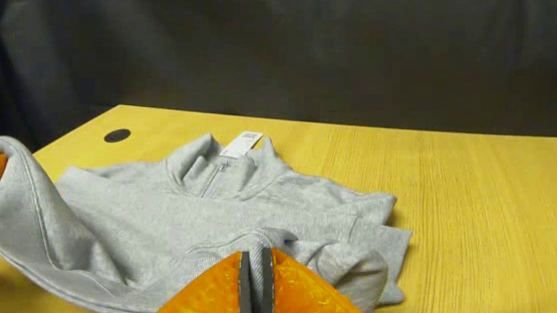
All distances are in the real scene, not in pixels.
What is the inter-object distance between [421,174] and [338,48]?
0.238 meters

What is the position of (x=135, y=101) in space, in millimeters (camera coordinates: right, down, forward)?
(-315, -130, 648)

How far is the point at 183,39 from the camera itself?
521mm

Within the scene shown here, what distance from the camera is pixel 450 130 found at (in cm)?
46.0

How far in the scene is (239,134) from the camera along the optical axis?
19.99 inches

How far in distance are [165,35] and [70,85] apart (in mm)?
381

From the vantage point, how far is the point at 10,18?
599 millimetres

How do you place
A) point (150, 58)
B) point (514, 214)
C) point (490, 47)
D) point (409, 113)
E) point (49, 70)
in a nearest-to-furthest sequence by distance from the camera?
point (514, 214), point (490, 47), point (409, 113), point (150, 58), point (49, 70)

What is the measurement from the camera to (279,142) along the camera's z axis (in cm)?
49.3

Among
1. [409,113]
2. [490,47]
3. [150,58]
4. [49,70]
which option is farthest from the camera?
[49,70]

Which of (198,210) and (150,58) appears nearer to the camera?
(198,210)

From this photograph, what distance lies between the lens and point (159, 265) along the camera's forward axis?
0.864 feet

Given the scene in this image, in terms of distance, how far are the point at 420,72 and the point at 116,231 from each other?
45.9cm

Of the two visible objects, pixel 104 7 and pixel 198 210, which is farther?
pixel 104 7

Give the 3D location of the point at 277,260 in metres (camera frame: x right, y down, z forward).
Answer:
(0.000, 0.053, 0.135)

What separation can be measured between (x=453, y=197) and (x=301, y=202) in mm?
179

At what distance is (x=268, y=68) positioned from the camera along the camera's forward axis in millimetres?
506

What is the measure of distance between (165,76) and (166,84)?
19 millimetres

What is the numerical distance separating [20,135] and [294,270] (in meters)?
1.071

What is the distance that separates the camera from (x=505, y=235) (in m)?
0.264

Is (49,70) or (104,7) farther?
(49,70)

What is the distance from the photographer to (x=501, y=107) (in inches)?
15.93

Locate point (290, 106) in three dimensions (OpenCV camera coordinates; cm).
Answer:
(2.1, -9.5, 53.6)
